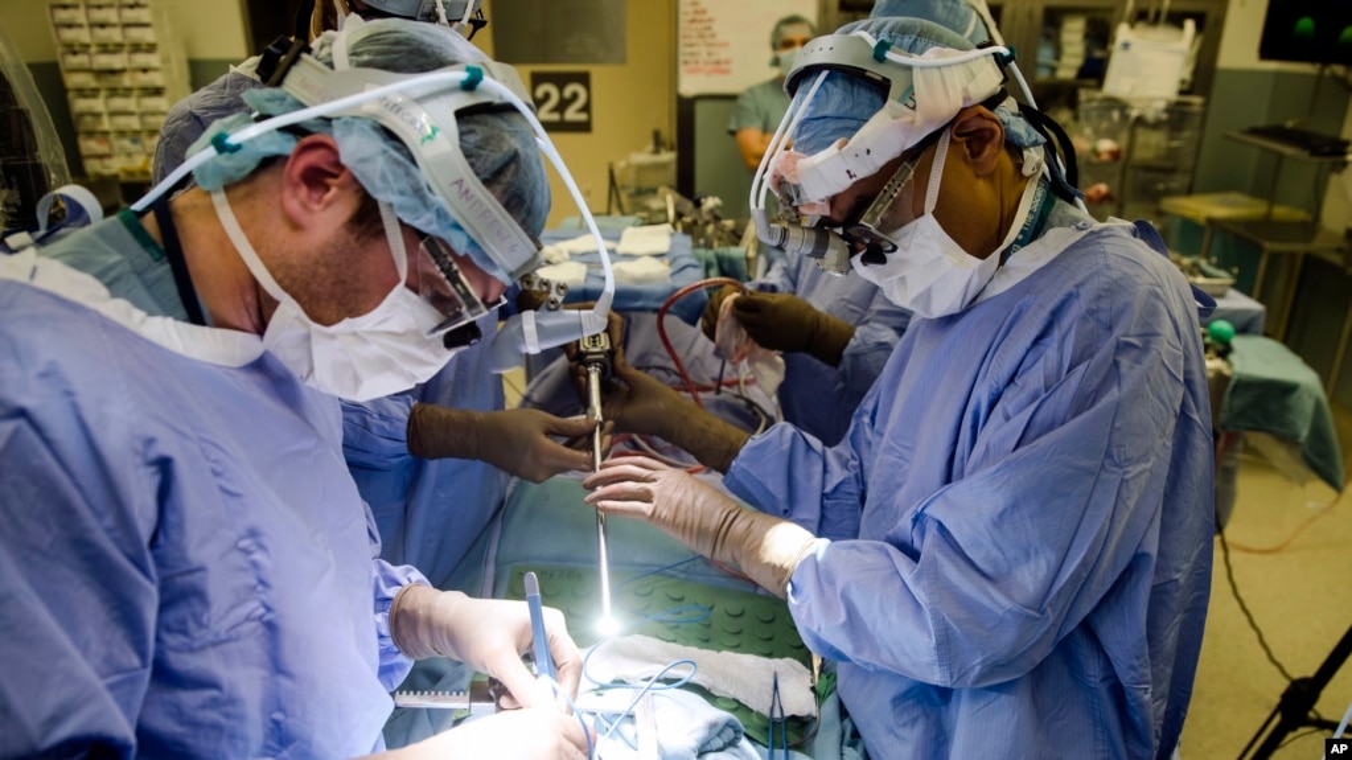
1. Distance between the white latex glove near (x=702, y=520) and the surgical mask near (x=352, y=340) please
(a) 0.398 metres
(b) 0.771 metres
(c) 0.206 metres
(a)
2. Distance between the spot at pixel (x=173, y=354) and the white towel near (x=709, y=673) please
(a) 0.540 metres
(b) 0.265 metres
(a)
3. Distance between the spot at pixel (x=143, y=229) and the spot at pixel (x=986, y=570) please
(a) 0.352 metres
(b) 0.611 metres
(b)
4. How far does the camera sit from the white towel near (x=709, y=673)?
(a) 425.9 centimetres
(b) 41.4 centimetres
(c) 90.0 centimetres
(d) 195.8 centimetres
(c)
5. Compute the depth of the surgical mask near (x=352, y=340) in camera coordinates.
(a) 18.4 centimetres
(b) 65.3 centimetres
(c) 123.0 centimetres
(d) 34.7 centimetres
(b)
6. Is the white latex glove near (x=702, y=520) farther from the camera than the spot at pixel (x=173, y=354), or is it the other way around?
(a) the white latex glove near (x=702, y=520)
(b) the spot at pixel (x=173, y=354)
(a)
